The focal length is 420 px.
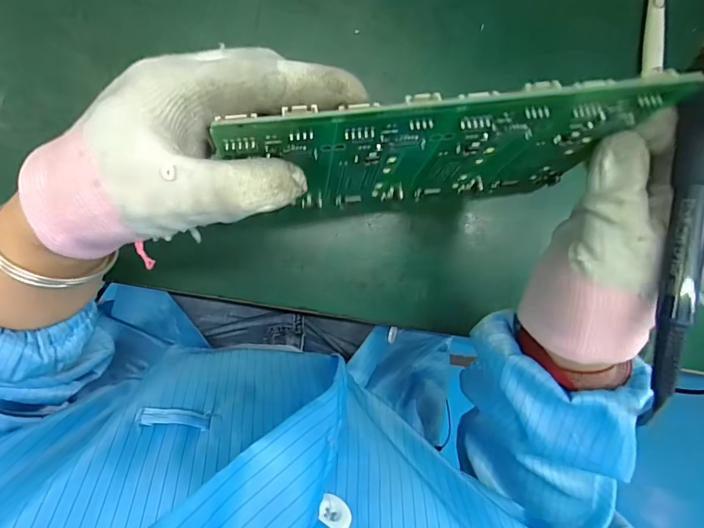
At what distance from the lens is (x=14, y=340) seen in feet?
0.666

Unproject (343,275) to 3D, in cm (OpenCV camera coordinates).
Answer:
(-0.9, 0.9, 34.2)

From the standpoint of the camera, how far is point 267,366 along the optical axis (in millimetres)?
266

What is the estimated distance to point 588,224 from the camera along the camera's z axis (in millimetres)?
214

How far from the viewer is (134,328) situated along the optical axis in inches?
15.89

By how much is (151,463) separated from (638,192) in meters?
0.252

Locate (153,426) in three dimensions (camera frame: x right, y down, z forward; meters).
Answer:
(-0.097, 0.079, 0.196)

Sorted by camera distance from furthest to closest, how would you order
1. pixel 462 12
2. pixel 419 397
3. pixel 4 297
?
1. pixel 419 397
2. pixel 462 12
3. pixel 4 297

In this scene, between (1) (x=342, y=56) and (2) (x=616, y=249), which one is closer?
(2) (x=616, y=249)

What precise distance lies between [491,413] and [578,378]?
2.54 inches

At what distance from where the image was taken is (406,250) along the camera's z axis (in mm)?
352

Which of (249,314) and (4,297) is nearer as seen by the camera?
(4,297)

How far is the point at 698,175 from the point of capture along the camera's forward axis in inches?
7.69

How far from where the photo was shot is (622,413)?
225 mm

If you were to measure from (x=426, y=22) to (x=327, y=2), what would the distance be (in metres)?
0.080

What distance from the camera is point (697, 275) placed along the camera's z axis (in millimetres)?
194

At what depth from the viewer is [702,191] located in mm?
194

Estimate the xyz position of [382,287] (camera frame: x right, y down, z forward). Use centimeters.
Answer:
(2.3, 1.9, 35.0)

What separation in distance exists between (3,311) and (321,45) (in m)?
0.275

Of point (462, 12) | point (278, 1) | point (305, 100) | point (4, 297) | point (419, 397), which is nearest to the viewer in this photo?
point (305, 100)

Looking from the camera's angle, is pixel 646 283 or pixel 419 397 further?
pixel 419 397

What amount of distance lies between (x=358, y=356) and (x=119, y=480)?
245 millimetres

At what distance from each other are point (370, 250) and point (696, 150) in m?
0.204
